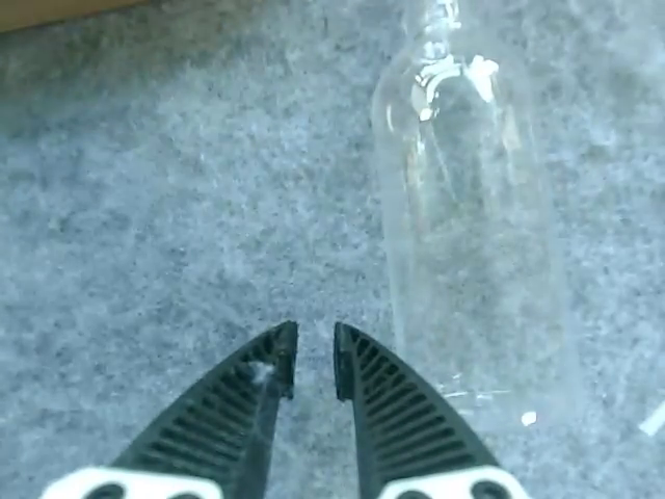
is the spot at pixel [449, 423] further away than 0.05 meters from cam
yes
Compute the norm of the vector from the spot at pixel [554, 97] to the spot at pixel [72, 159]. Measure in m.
I'd say 0.150 meters.
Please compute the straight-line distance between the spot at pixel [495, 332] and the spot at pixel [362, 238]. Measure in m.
Somewhere around 0.047 meters.
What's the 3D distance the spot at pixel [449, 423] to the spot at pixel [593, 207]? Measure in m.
About 0.087 meters, straight-line.
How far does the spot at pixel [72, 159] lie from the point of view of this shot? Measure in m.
The spot at pixel [72, 159] sits about 0.144 meters away.
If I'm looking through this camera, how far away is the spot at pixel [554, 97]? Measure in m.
The spot at pixel [554, 97] sits about 0.146 meters away.
